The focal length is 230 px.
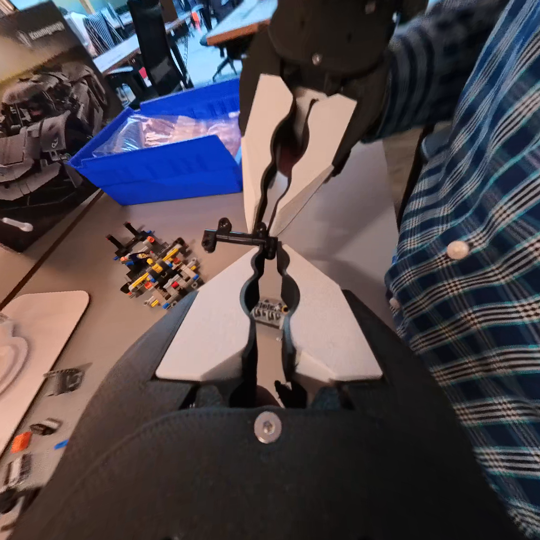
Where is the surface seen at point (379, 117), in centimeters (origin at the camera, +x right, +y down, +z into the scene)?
(10.6, -14.8, 21.9)

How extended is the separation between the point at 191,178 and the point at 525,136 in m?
0.376

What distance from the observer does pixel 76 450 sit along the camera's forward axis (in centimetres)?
4.9

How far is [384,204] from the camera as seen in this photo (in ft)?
0.969

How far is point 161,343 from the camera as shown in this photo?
7.2 cm

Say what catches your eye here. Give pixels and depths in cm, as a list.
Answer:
- blue plaid sleeve (419,79): 19.9 cm
- black axle assembly (233,237): 14.6 cm
- grey table (87,263): 37.9 cm

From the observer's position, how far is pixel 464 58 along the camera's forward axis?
19.4cm

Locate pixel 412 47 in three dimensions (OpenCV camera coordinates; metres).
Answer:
(0.117, -0.183, 0.186)

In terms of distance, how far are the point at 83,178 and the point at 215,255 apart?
42.5 cm

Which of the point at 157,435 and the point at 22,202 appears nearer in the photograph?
the point at 157,435

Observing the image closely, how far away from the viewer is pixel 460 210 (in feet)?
0.478

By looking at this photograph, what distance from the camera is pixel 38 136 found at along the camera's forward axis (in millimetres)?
427

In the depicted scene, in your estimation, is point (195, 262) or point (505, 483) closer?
point (505, 483)

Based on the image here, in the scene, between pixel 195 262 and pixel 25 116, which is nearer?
pixel 195 262

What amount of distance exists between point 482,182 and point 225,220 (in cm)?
14.7

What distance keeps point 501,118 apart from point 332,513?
0.157 m

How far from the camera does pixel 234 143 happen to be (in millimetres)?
416

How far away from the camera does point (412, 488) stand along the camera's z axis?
0.135ft
